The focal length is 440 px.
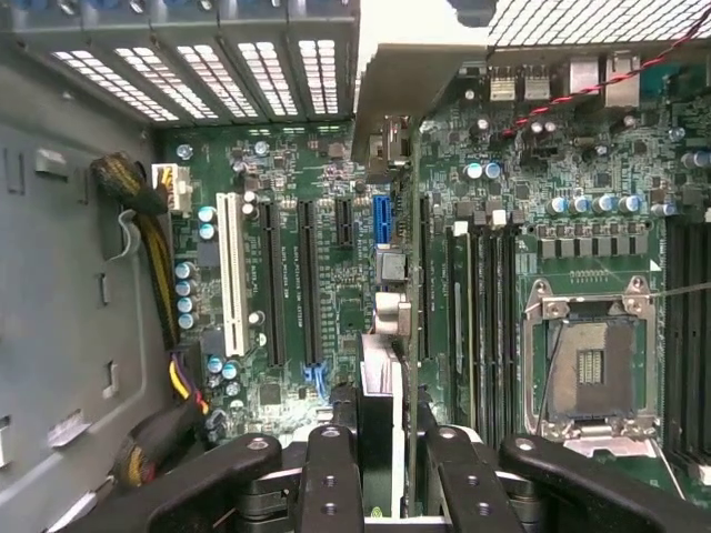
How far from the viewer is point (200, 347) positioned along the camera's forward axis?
9.52 inches

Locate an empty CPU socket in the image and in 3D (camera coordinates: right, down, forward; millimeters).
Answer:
(589, 361), at (134, 51, 247)

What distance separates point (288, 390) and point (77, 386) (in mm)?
108

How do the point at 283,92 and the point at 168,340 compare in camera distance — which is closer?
the point at 283,92

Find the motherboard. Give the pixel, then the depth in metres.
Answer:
[299, 167], 0.238 metres

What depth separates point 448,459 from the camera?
0.10m

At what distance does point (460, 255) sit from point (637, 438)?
14.5 centimetres

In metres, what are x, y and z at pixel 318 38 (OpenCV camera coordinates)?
(-0.012, -0.076, 0.141)

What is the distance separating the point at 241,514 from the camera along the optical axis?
0.316ft

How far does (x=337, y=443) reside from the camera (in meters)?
0.10

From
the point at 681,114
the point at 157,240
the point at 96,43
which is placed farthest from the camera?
the point at 681,114

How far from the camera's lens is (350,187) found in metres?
0.24

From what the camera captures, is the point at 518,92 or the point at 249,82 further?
the point at 518,92

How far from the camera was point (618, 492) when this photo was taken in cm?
8.4

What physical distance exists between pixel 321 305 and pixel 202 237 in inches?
2.89

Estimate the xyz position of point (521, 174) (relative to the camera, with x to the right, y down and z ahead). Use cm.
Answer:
(9.2, -5.4, 24.0)

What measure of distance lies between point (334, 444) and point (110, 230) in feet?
0.49

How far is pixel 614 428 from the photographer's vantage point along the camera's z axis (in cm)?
24.7

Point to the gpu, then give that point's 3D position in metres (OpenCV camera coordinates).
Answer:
[380,382], at (0.007, 0.032, 0.125)

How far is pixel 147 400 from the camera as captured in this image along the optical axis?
0.22m
